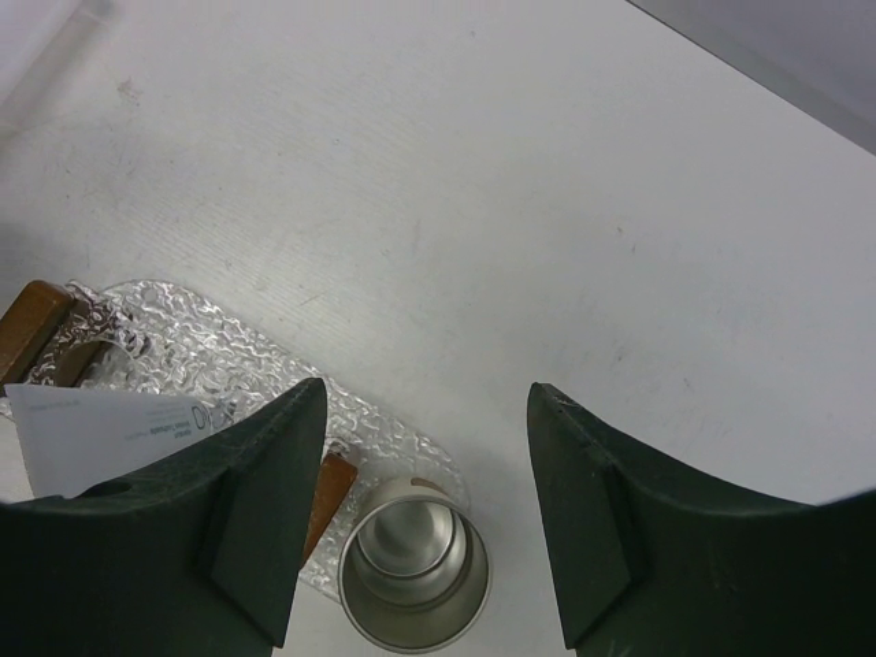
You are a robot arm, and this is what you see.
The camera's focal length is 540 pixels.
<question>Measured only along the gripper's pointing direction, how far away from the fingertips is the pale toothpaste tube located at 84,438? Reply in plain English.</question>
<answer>Moving straight along its axis, the tool tip reaches the level of the pale toothpaste tube located at 84,438 after 6 mm.</answer>
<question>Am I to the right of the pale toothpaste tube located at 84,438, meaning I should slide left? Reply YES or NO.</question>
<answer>YES</answer>
